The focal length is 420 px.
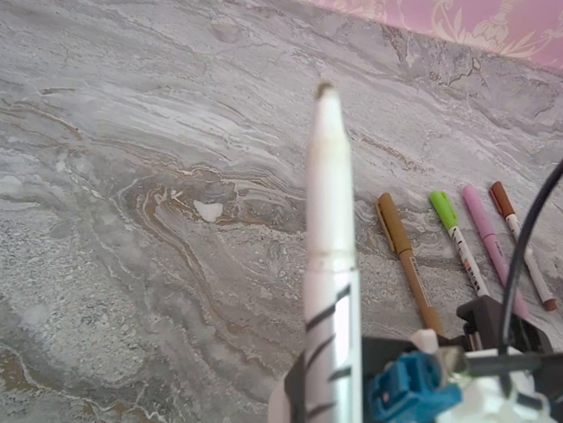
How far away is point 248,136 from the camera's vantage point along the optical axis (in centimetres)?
39.1

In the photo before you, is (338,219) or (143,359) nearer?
(338,219)

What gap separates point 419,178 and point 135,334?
0.970 ft

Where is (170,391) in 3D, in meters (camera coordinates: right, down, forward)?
(-0.063, 0.098, 0.246)

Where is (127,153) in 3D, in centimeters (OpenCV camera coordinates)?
(-11.3, -3.8, 34.6)

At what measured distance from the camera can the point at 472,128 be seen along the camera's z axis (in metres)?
0.503

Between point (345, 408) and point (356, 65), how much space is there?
0.487 meters

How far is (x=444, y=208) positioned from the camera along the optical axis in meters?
0.388

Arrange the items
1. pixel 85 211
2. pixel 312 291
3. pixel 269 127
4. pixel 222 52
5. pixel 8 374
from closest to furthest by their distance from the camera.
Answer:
pixel 312 291
pixel 8 374
pixel 85 211
pixel 269 127
pixel 222 52

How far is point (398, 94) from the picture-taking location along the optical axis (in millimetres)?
501

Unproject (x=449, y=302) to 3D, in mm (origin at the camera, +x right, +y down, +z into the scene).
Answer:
(141, 71, 334)

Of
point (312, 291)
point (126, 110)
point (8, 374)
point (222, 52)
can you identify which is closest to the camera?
point (312, 291)

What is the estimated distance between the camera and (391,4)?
0.611 meters

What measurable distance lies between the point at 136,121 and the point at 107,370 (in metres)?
0.193

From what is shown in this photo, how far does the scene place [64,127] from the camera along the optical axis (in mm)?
345

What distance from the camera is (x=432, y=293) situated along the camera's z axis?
1.102 ft

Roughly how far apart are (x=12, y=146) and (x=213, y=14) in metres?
0.253

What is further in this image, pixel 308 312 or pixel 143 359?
pixel 143 359

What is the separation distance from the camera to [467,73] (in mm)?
584

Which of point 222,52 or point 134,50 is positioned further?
point 222,52

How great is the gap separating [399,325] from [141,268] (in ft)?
0.614

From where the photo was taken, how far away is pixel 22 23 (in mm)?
400

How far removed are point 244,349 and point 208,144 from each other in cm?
17.1
